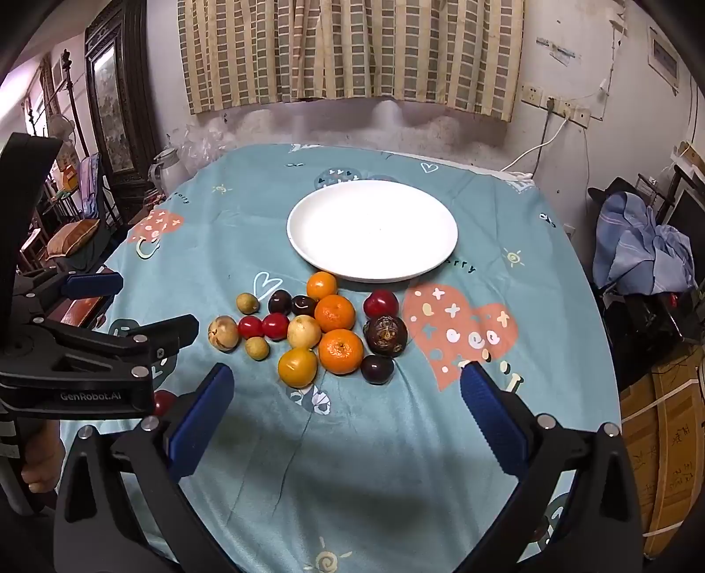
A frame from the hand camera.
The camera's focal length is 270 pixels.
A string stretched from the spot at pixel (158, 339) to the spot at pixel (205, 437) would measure 6.1 centimeters.
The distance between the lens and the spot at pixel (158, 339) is 10.7 centimeters.
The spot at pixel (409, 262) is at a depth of 37.1 centimeters.
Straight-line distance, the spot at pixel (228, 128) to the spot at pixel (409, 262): 129.4 centimeters.
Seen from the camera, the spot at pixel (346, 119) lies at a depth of 100.8 centimeters.
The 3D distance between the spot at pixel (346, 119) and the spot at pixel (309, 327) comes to 106.2 centimeters.
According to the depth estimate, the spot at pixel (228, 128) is 111.8 centimeters from the camera.
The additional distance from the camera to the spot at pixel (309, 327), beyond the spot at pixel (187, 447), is 21.5 centimeters.
